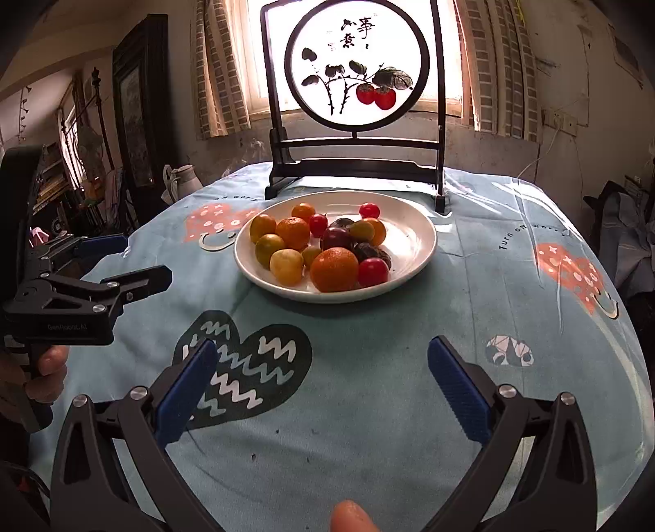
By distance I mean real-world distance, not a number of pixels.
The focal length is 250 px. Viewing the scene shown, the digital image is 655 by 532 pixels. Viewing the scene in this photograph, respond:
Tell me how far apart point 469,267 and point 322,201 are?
25.6cm

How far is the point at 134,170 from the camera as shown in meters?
1.35

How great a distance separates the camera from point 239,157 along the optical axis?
119.3cm

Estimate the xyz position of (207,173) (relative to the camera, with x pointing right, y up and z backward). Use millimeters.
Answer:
(-742, 595, -1400)

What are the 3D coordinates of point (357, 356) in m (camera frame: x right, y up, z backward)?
(0.027, -0.075, -0.201)

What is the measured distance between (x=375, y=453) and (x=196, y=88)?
55.62 inches

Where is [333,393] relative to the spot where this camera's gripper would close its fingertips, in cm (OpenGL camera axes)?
(0.5, -6.1, -4.7)

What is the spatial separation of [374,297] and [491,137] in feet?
3.32

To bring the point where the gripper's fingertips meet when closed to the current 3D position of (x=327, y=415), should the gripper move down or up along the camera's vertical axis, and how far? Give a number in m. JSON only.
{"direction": "down", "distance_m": 0.072}

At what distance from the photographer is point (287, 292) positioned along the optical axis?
0.732 ft

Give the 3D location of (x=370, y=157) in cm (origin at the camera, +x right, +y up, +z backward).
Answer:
(20.8, 49.4, -105.1)

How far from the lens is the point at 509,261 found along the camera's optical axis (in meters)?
0.26

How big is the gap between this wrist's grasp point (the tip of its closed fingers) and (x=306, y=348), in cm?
9.3

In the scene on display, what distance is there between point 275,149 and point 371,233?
34.1 cm

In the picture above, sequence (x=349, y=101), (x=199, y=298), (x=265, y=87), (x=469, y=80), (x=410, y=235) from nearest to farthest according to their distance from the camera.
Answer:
(x=199, y=298), (x=410, y=235), (x=349, y=101), (x=469, y=80), (x=265, y=87)

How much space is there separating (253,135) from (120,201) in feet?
3.98

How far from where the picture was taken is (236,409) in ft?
0.56

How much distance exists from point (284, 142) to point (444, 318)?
1.548 feet

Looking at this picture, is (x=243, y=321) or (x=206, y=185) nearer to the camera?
(x=243, y=321)

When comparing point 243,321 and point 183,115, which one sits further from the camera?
point 183,115

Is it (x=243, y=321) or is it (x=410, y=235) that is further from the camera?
(x=410, y=235)

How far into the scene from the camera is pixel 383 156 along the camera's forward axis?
102.7 centimetres

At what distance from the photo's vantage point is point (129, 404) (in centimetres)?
5.3

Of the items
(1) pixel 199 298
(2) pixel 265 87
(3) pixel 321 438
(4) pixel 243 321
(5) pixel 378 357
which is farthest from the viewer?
(2) pixel 265 87

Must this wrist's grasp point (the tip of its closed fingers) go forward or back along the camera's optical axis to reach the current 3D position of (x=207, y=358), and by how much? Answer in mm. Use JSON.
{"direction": "back", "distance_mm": 35}

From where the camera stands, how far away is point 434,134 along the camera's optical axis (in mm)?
883

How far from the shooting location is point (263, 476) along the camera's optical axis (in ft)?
0.41
